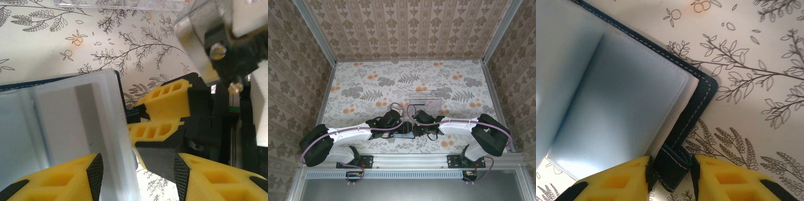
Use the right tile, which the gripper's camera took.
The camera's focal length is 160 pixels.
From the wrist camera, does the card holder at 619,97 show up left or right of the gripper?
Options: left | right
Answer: left
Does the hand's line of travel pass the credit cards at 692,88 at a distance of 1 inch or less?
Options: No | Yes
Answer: No
